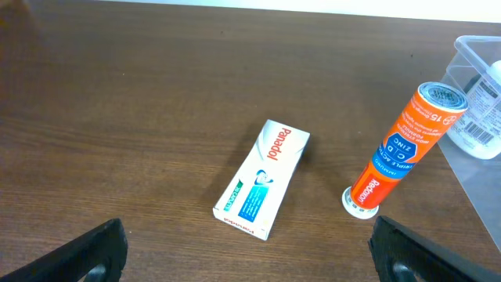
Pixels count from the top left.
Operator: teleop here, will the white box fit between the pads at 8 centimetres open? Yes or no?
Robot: Yes
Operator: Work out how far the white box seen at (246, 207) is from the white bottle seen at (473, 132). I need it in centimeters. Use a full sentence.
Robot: A straight line from the white box seen at (246, 207) to the white bottle seen at (473, 132) would be 25 centimetres long.
